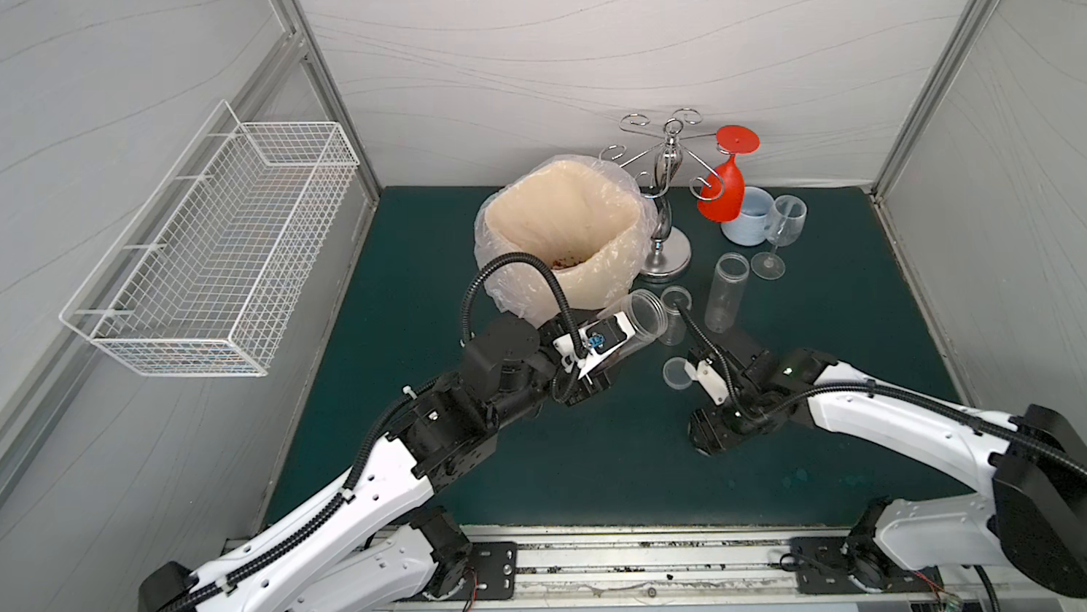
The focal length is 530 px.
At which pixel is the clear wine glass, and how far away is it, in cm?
(786, 223), 99.6 cm
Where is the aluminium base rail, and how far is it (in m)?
(722, 567), 0.766 m
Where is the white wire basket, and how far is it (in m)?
(213, 273), 0.699 m
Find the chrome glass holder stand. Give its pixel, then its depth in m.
(668, 255), 1.125 m
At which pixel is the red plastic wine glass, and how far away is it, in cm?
(715, 203), 102.8 cm
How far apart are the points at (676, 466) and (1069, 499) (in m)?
0.513
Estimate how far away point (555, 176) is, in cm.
91.5
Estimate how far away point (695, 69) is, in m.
1.033
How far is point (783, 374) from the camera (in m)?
0.618
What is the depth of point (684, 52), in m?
1.001
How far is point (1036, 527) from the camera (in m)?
0.419
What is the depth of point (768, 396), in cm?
61.5
